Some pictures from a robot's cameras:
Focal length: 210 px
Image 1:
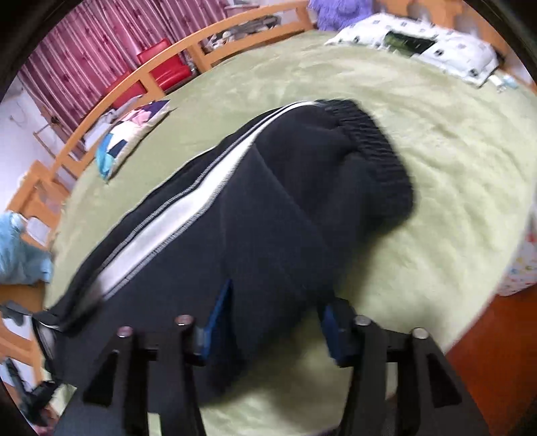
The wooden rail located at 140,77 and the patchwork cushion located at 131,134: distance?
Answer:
About 46.7 cm.
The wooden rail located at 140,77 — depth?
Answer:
About 64.7 cm.
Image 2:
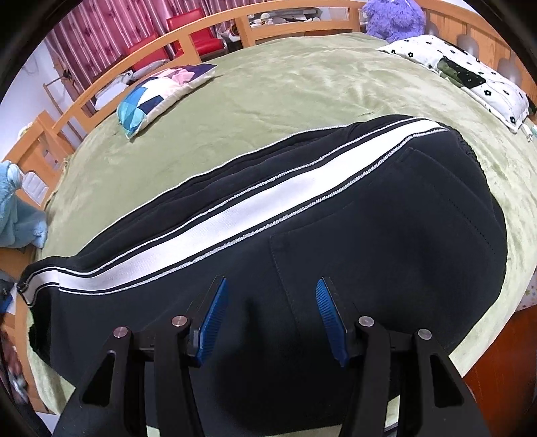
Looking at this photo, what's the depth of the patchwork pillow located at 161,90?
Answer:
About 44.1 cm.
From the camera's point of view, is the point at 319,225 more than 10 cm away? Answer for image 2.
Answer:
Yes.
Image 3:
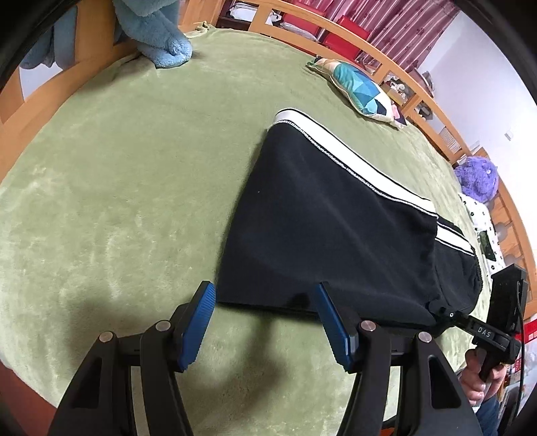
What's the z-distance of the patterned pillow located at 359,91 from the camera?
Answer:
About 47.4 cm.
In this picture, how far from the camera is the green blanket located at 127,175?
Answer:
About 16.7 cm.
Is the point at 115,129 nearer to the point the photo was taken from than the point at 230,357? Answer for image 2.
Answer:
No.
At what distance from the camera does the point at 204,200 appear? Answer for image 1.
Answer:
About 21.6 cm.
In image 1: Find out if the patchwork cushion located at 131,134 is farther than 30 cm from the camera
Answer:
Yes.
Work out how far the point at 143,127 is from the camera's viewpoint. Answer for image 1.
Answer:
About 54.6 cm.
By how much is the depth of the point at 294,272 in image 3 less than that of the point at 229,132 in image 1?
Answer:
19.0 cm.
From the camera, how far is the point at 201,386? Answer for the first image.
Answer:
About 12.7 cm.
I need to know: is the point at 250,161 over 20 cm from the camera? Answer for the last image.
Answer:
Yes.
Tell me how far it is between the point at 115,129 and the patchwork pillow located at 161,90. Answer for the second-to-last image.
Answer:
About 33.5 cm.
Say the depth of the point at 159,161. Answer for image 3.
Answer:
About 19.0 cm.
